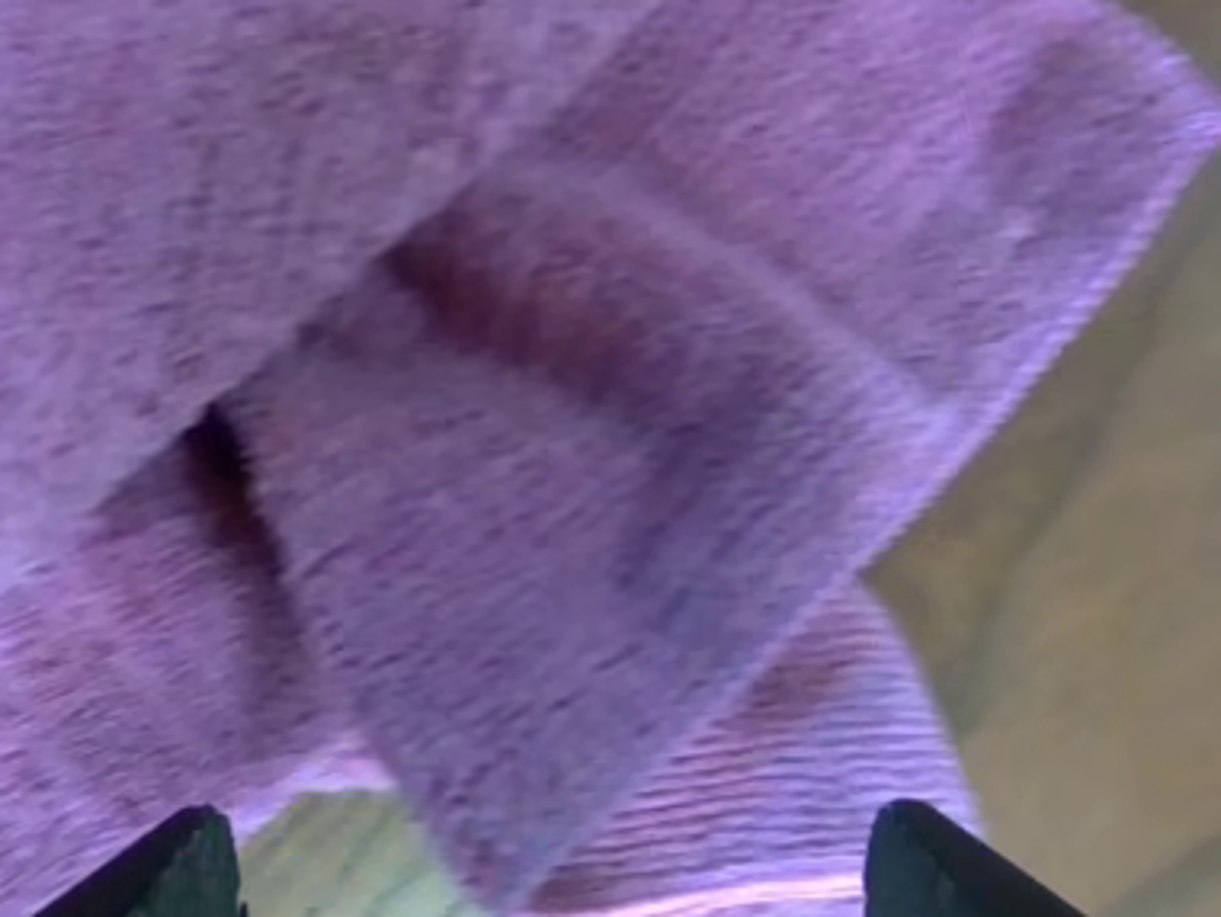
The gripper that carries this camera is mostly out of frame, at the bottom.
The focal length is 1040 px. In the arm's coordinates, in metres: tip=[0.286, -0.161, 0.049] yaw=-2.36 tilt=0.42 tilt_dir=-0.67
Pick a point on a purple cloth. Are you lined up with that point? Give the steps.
Purple cloth: at (616, 232)
Going straight down, the gripper lands at: (541, 858)
Offset right in the picture ≈ 0.008 m
Offset up in the picture ≈ 0.070 m
Picture right, in the arm's axes = (cos(yaw), sin(yaw)) = (cos(-2.36), sin(-2.36)) = (-0.710, -0.704)
Picture up, in the arm's axes = (-sin(yaw), cos(yaw)) = (0.704, -0.710)
Move = offset right × picture right + offset up × picture up = 0.008 × (-0.710, -0.704) + 0.070 × (0.704, -0.710) = (0.044, -0.055) m
New position = tip + move = (0.286, -0.161) + (0.044, -0.055) = (0.330, -0.216) m
Distance to move = √(0.044² + (-0.055)²) = 0.070 m
Lined up (within 0.02 m)? 0.070 ≥ 0.02, so no
